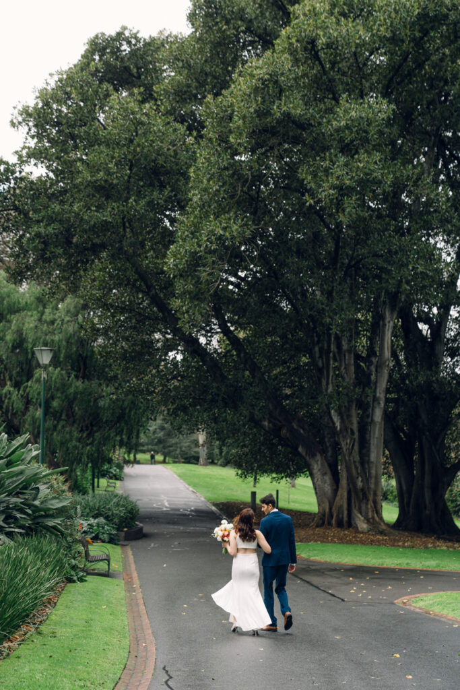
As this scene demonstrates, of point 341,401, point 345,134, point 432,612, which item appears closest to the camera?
point 432,612

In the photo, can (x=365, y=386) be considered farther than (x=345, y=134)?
Yes

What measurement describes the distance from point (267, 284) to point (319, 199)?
3.32m

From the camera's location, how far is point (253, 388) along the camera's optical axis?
2136 centimetres

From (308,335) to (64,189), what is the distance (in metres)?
9.42

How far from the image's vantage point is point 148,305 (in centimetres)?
2248

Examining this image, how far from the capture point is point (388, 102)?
61.9 feet

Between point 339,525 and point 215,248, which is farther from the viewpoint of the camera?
point 339,525

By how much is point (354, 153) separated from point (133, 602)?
1211 centimetres

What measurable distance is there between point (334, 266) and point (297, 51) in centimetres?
589

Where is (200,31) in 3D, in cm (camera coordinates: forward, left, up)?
(2152, 97, 1030)

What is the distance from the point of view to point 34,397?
76.3ft

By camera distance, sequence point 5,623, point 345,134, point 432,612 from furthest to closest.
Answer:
point 345,134
point 432,612
point 5,623

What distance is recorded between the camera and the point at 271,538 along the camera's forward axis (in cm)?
927

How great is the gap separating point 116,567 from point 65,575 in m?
3.47

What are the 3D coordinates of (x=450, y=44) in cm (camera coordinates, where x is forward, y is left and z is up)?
(1756, -593, 807)

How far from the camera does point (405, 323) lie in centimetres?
2267

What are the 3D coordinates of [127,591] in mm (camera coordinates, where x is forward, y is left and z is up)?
(12648, 1978, -4756)

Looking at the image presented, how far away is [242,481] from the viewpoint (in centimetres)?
5562

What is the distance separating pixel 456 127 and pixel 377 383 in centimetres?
794

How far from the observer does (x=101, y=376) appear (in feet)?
81.9

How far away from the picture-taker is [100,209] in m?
19.8

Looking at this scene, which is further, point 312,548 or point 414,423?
point 414,423
